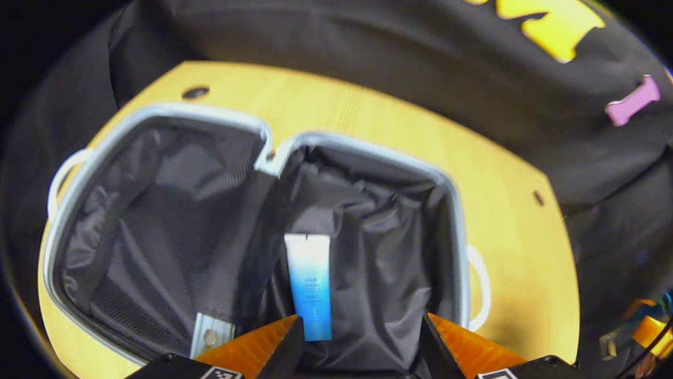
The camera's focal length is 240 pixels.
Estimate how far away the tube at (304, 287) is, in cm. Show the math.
Actual size ≈ 3.8 cm
Opposite edges: (291, 287), (330, 287)
Size in pixels = 330 - 291 = 39 px
Distance = focal length * actual size / size in pixels = 240 * 3.8 / 39 = 23.4 cm
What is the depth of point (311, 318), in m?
0.203
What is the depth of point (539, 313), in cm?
36.4
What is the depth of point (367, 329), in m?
0.228
